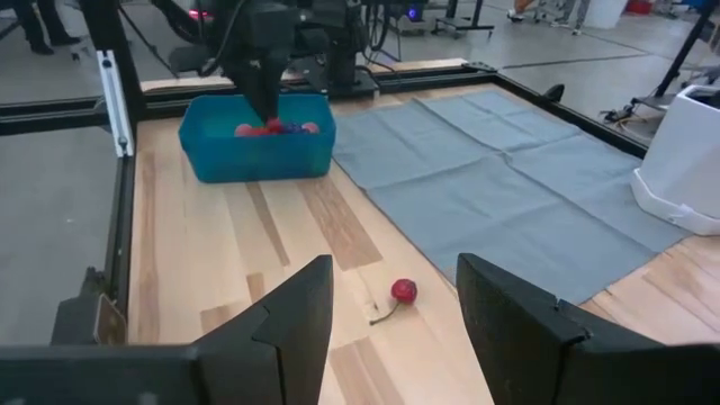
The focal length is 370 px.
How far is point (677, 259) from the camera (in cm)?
40.3
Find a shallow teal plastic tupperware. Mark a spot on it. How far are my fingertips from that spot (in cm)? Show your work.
Where the fingertips would meet: pixel (396, 266), depth ≈ 10.9 cm
Shallow teal plastic tupperware: pixel (228, 158), depth ≈ 43.7 cm
Forward = object depth − fingertip depth = 43.7 − 10.9 = 32.8 cm
Right of the fingertips ≈ -16.9 cm
Down from the fingertips ≈ -7.4 cm
Straight-line distance = √(forward² + right² + down²) = √(32.8² + (-16.9)² + (-7.4)²) = 37.6 cm
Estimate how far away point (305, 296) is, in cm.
7.7
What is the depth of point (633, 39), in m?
4.947
